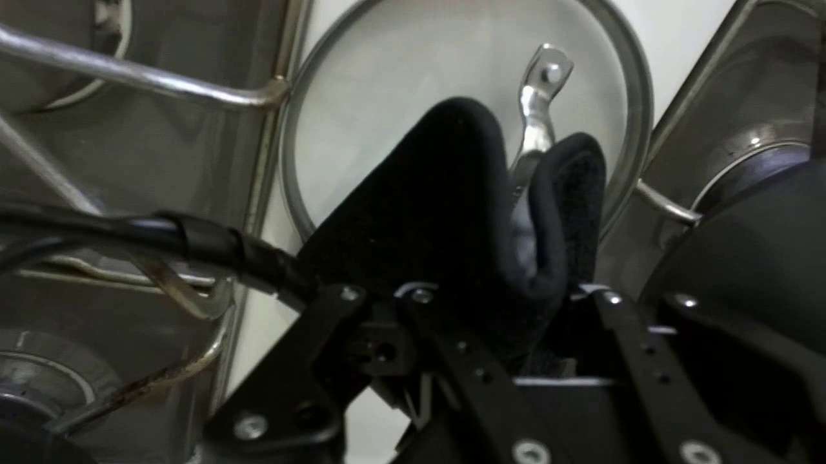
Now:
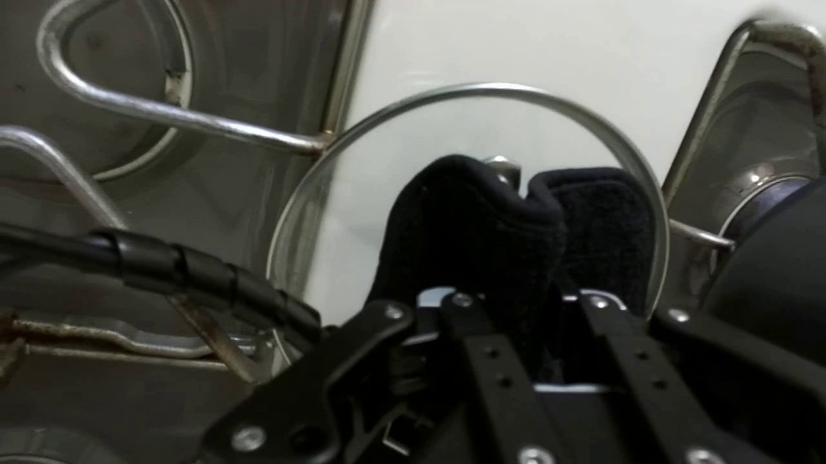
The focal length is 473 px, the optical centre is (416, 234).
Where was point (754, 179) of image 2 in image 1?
[752, 140]
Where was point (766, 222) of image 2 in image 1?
[735, 204]
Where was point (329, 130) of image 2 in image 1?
[280, 75]
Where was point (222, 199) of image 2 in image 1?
[176, 135]
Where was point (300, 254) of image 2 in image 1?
[256, 196]
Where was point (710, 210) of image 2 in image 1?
[695, 171]
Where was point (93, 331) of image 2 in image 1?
[56, 257]
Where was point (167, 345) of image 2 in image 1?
[130, 273]
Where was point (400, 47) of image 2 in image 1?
out of view
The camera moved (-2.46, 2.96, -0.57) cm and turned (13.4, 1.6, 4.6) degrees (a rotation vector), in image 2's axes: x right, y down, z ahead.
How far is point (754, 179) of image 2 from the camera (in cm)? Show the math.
Same point in image 1: (752, 140)
Lens distortion: small
With the camera's turn undone = (752, 140) rotated by (-13.4, -1.6, -4.6) degrees = (721, 228)
Disparity in y = 228 − 179 = 49 px
Pixels from centre = 228 − 234 = -6 px
Depth = (focal length × move down − pixels from centre × move ahead) / disparity = (473 × 2.96 − (-6) × (-0.57)) / 49 = (1400.08 − 3.42) / 49 = 1396.66 / 49 = 28.5 cm
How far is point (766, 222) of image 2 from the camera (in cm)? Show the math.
Same point in image 1: (735, 204)
Lens distortion: small
With the camera's turn undone = (735, 204) rotated by (-13.4, -1.6, -4.6) degrees = (719, 290)
Disparity in y = 290 − 222 = 68 px
Pixels from centre = 290 − 234 = 56 px
Depth = (focal length × move down − pixels from centre × move ahead) / disparity = (473 × 2.96 − 56 × (-0.57)) / 68 = (1400.08 − (-31.92)) / 68 = 1432 / 68 = 21.1 cm
